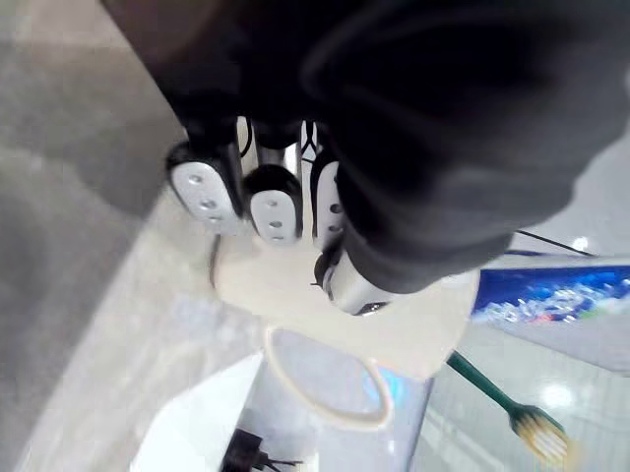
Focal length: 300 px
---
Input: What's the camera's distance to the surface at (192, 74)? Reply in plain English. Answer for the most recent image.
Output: Seen from the camera, the surface at (192, 74) lies at a depth of 0.066 m.
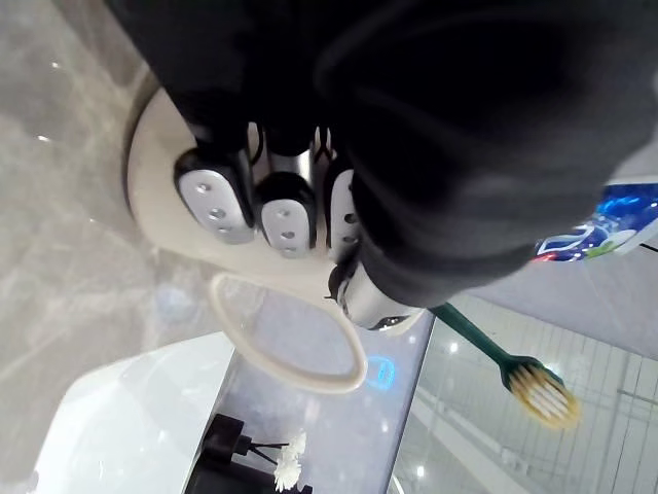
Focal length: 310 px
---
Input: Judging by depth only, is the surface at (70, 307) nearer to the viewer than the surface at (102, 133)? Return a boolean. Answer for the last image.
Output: False
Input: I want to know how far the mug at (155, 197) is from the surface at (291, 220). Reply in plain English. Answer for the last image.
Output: distance from the mug at (155, 197) to the surface at (291, 220) is roughly 0.082 m
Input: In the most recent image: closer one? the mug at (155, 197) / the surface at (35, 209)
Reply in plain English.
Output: Of the mug at (155, 197) and the surface at (35, 209), the lower depth value goes to the surface at (35, 209).
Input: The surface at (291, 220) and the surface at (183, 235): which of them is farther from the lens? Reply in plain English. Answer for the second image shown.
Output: Checking the surface at (291, 220) against the surface at (183, 235), the farther from the camera turns out to be the surface at (183, 235).
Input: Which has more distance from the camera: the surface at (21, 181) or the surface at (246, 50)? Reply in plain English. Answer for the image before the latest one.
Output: Of the surface at (246, 50) and the surface at (21, 181), the more remote from the camera is the surface at (21, 181).
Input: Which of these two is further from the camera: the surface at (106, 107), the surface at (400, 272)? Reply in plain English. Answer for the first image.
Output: From the camera's viewpoint, the farther of the surface at (106, 107) and the surface at (400, 272) is the surface at (106, 107).
